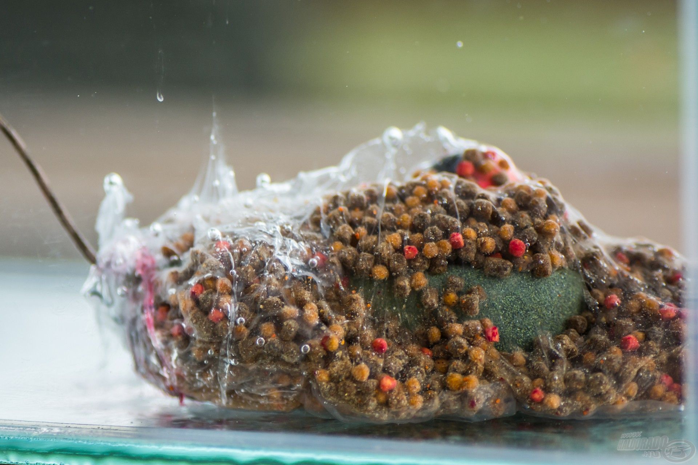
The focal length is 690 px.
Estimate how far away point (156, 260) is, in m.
0.096
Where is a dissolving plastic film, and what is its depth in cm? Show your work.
Position in the image: (391, 292)
Endpoints: (93, 271), (684, 313)
Size in the image = sqrt((684 - 93)**2 + (313 - 271)**2) = 592 px
Physical size ~ 7.6 cm
Depth = focal length * physical size / size in the image = 690 * 7.6 / 592 = 8.9 cm
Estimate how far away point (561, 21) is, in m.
0.124
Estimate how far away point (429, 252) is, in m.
0.086
